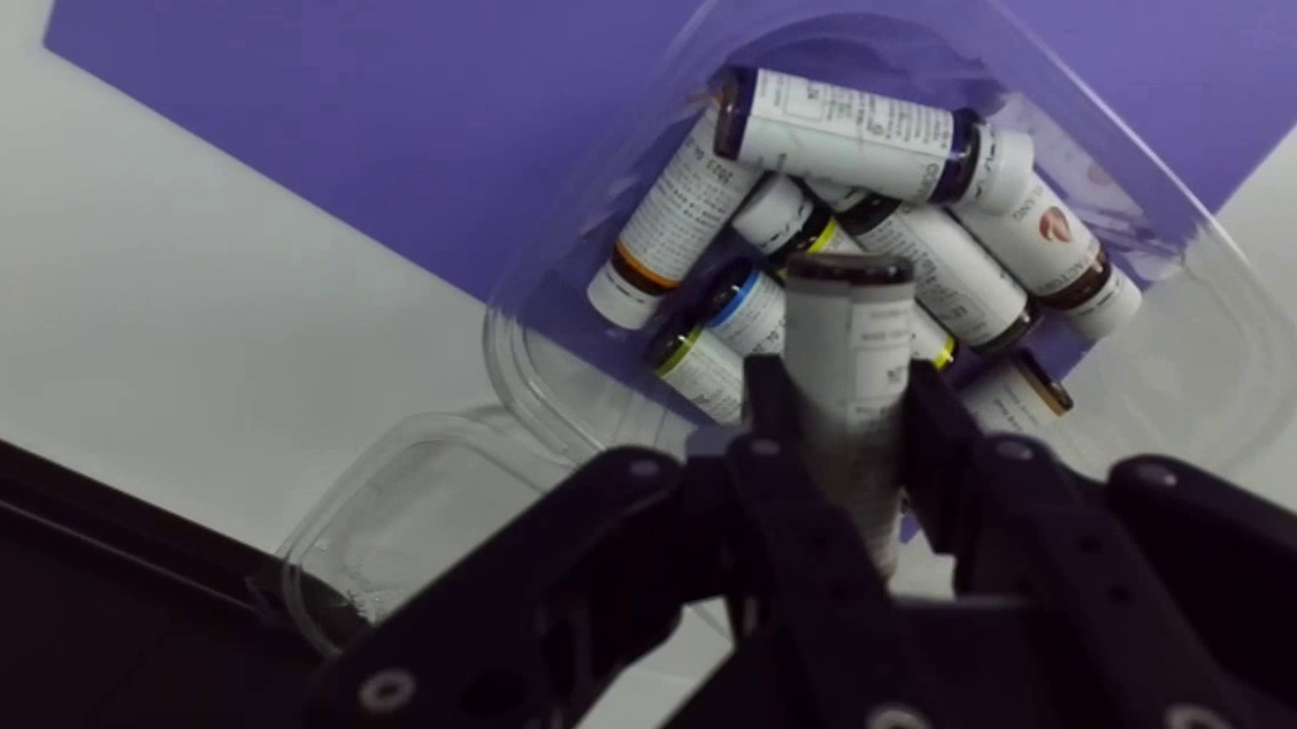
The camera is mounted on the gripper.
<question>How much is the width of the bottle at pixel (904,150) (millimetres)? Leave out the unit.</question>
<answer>23</answer>
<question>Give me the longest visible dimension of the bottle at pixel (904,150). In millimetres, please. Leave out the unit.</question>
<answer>76</answer>
